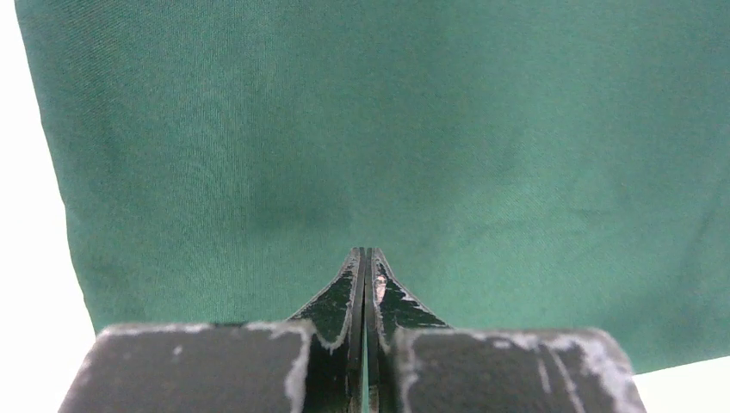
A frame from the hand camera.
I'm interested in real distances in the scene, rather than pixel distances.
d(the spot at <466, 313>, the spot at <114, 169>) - 182 mm
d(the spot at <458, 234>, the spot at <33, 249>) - 180 mm
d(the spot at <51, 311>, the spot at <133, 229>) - 49 mm
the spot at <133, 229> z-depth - 145 mm
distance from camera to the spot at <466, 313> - 211 mm
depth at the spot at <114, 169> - 137 mm
